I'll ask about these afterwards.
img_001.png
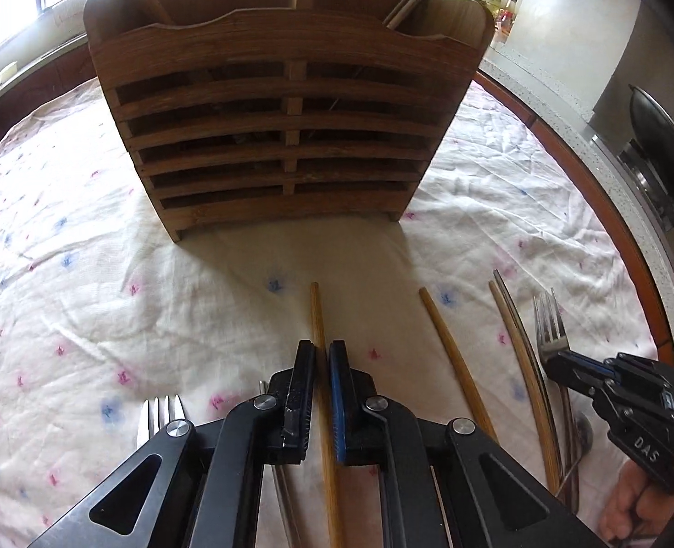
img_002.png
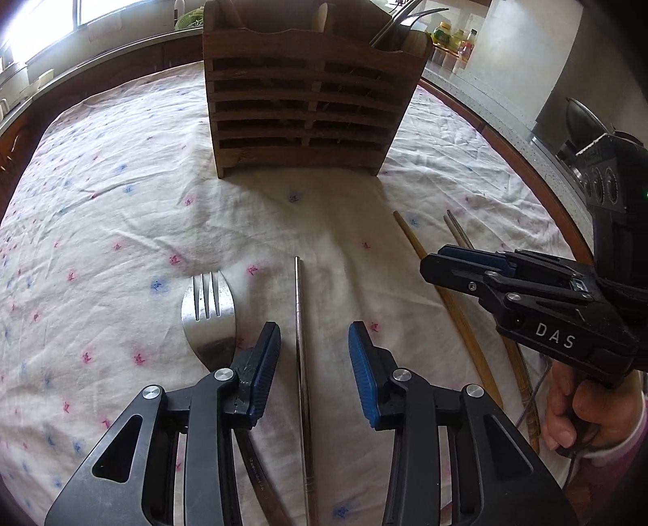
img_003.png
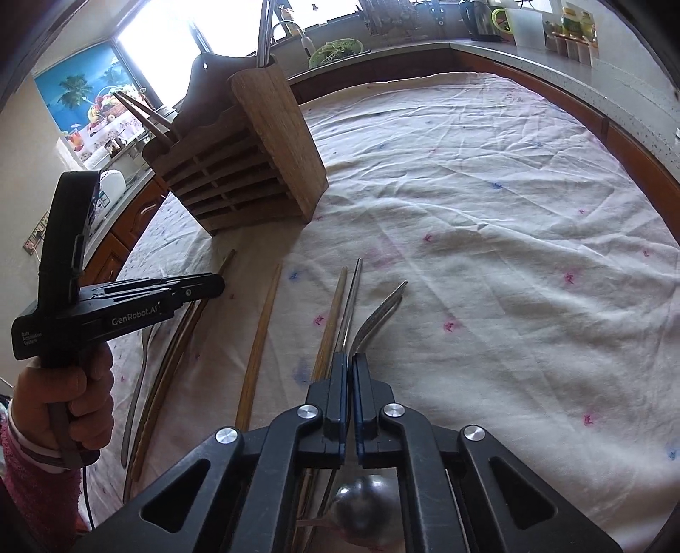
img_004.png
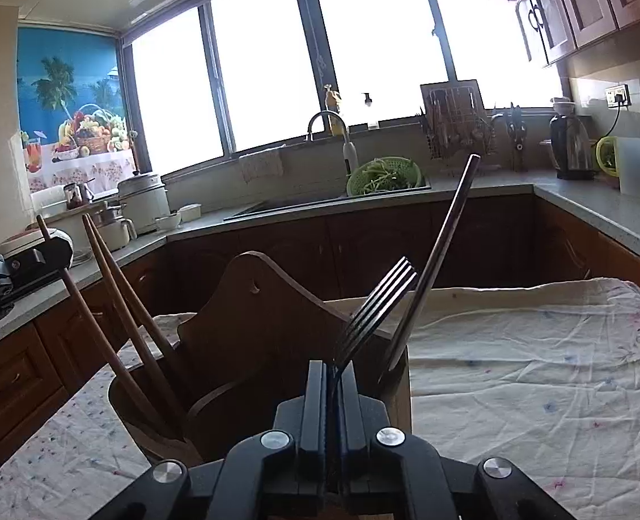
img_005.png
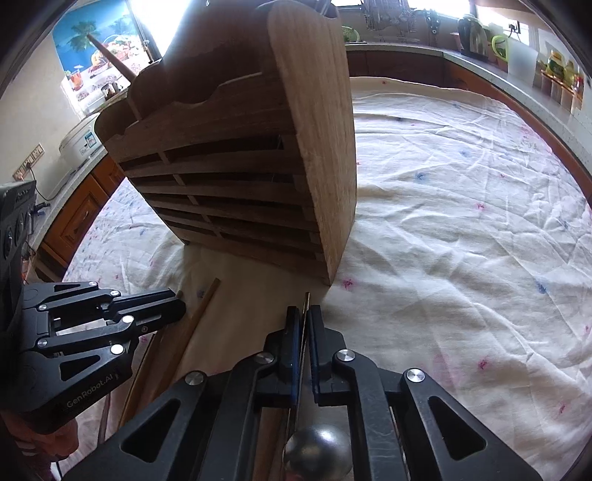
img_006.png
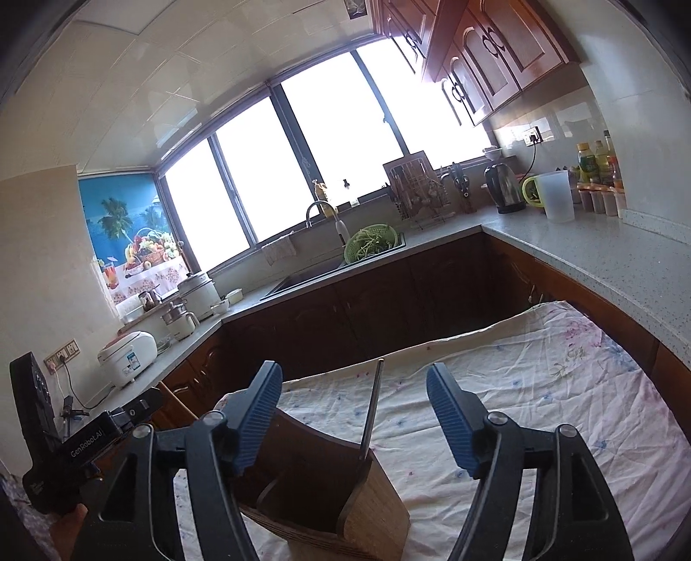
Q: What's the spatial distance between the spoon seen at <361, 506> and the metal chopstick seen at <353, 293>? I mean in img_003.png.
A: About 0.119 m.
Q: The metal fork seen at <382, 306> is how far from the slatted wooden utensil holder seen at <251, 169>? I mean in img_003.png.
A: About 0.146 m.
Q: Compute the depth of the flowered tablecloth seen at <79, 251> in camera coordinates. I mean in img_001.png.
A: About 0.122 m.
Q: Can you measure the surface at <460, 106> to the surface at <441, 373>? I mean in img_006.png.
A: About 1.645 m.
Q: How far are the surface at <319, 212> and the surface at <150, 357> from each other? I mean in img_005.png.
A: About 0.155 m.
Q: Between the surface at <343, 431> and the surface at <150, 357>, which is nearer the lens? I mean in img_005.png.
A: The surface at <343, 431>.
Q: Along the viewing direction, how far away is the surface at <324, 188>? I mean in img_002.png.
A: About 0.188 m.
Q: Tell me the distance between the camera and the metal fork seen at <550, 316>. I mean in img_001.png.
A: About 0.162 m.
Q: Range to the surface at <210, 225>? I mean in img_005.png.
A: About 0.133 m.
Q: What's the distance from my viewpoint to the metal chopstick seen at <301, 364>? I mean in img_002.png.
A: About 0.119 m.
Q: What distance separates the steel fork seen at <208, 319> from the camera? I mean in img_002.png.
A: About 0.113 m.
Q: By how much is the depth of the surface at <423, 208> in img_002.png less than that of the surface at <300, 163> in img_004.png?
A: 1.511 m.
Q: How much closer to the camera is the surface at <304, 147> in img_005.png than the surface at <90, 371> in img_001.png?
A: 0.030 m.
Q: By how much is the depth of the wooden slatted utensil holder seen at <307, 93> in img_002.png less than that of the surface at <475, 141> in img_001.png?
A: 0.119 m.
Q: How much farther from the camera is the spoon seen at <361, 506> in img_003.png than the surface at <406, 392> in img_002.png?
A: 0.021 m.
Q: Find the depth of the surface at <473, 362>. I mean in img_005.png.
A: About 0.087 m.
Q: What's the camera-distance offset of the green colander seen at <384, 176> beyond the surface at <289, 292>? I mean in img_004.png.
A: About 1.207 m.
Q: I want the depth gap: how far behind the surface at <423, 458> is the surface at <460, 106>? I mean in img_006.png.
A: About 0.874 m.
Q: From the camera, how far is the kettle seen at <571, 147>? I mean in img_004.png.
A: About 0.923 m.
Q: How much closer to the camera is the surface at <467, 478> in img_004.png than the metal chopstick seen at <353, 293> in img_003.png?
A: 0.095 m.
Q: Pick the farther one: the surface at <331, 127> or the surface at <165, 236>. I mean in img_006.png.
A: The surface at <165, 236>.
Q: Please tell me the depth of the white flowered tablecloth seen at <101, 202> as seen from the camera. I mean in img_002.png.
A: About 0.148 m.
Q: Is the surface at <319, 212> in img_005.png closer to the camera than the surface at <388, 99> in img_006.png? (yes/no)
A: Yes.
